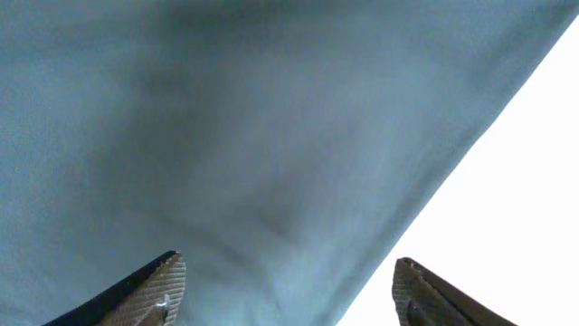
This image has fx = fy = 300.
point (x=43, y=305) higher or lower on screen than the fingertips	lower
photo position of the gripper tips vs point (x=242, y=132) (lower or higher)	lower
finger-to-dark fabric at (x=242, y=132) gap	87 millimetres
